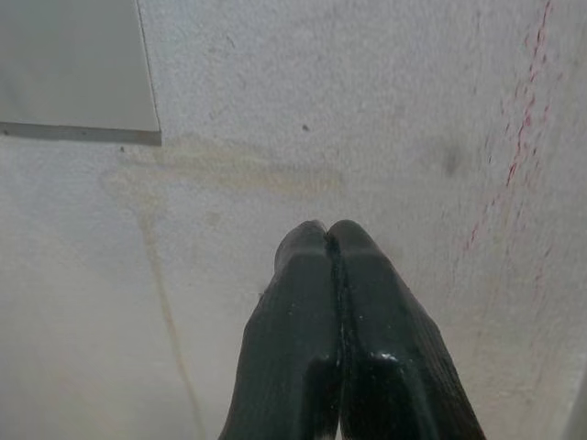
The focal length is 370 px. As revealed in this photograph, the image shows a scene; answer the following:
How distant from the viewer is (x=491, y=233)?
0.195m

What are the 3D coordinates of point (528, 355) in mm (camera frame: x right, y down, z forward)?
(142, 84, 222)

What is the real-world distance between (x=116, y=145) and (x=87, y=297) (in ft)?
0.602

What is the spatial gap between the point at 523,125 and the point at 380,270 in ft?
0.461

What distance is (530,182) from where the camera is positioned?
177 mm

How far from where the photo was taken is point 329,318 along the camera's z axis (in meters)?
0.063

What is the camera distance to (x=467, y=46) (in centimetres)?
16.1

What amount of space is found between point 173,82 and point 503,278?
21.8 cm

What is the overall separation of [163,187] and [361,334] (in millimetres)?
227

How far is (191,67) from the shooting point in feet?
0.688

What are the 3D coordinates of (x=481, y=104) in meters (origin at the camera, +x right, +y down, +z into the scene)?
(0.086, -0.051, 0.170)

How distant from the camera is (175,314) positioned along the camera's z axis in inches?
12.71

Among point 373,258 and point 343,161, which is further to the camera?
point 343,161

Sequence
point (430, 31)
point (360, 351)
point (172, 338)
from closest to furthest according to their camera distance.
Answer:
point (360, 351)
point (430, 31)
point (172, 338)

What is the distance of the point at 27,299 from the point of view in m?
0.406

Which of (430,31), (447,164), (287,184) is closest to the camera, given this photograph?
(430,31)

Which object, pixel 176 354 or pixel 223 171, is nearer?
pixel 223 171

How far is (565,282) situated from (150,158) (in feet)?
0.843

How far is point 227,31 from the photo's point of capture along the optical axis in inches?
7.62

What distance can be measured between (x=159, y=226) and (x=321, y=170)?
0.139 meters

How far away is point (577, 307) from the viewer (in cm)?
19.8

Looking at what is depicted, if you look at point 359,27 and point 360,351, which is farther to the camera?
point 359,27

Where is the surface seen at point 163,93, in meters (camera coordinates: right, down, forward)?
(-0.078, -0.074, 0.223)
